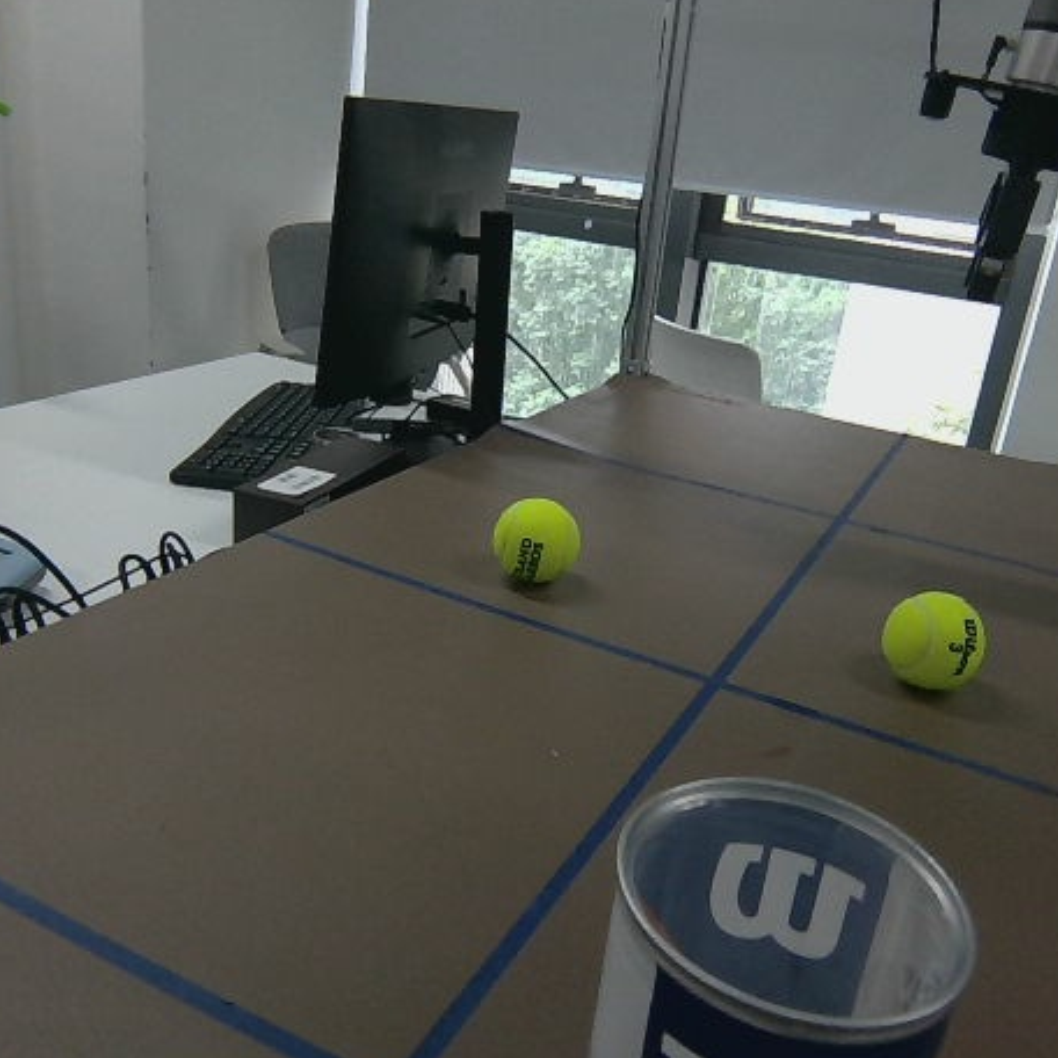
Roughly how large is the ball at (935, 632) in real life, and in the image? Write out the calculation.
Real size ≈ 6.8 cm
Edges: (935, 592), (935, 690)
Size in pixels = 690 - 592 = 98 px
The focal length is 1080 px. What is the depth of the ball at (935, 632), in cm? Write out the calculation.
Depth = focal length × real size / size in pixels = 1080 × 6.8 / 98 = 74.9 cm
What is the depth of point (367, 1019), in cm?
44.9
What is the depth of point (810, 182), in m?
2.613
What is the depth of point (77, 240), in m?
2.392
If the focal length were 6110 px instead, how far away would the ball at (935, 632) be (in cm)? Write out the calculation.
Depth = focal length × real size / size in pixels = 6110 × 6.8 / 98 = 424.0 cm
